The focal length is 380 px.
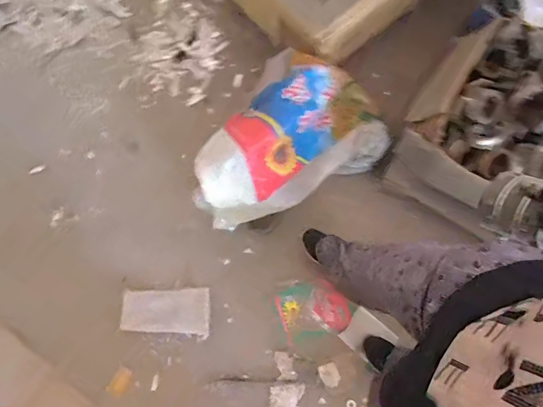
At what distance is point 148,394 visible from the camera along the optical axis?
1.286 metres

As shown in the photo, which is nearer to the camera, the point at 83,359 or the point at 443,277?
the point at 443,277

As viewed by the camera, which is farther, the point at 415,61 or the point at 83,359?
the point at 415,61

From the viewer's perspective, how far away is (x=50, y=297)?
4.709 feet

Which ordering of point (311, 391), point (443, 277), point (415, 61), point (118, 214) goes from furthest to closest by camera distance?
point (415, 61) → point (118, 214) → point (311, 391) → point (443, 277)

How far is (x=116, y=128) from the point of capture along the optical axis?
152.8 centimetres

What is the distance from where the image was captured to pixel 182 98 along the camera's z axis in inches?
58.01

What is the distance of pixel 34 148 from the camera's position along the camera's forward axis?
4.965 feet

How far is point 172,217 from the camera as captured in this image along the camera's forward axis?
1451mm

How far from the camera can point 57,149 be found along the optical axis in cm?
150.2

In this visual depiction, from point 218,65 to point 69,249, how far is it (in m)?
0.926

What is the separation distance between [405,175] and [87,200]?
46.66 inches

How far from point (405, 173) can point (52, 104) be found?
1.388 m

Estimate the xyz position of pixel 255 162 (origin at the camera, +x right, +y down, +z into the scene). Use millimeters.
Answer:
(-45, -113, 1065)

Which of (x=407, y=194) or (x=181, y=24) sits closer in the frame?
(x=407, y=194)

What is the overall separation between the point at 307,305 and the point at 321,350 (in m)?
0.150

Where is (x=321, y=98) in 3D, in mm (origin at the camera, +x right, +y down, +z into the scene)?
(154, -323, 1174)

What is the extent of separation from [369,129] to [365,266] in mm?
639

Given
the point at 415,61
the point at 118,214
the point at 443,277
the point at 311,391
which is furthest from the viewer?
the point at 415,61

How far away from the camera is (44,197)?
1492 mm

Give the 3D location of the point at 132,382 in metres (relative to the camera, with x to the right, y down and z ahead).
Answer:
(-0.475, 0.613, 1.311)

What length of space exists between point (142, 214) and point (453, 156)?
108.3cm

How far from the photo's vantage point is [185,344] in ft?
4.239
